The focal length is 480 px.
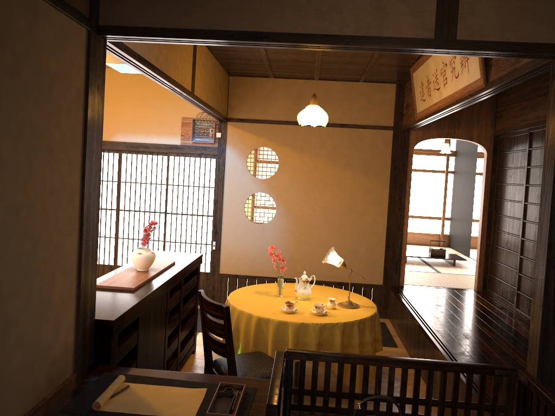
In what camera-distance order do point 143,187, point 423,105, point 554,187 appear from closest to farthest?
1. point 554,187
2. point 423,105
3. point 143,187

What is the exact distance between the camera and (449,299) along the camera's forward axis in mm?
5672

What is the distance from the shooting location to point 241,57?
17.1 ft

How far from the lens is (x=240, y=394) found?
2.20m

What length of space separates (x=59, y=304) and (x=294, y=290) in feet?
8.90

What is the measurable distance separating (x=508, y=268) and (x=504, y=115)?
6.02 ft

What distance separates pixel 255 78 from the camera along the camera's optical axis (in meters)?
6.23

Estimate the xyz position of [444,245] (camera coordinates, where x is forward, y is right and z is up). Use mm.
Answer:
(10333, 3584, -1098)

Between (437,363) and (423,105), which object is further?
(423,105)

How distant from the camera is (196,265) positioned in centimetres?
448

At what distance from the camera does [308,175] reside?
624 cm

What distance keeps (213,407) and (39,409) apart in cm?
75

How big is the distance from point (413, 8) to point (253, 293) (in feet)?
9.48

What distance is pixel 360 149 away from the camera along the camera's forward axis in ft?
20.3

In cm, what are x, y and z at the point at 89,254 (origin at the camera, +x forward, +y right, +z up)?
(245, -96, -31)

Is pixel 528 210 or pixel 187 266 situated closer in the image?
pixel 187 266

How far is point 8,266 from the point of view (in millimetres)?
1807

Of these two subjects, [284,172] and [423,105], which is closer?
[423,105]

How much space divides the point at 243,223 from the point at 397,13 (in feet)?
14.2

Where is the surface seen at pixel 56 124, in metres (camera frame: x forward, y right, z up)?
(2.08, -0.96, 0.30)

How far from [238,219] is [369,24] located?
4.27 meters

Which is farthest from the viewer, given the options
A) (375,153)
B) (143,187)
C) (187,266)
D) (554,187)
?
(143,187)

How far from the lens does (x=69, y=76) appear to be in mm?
2166
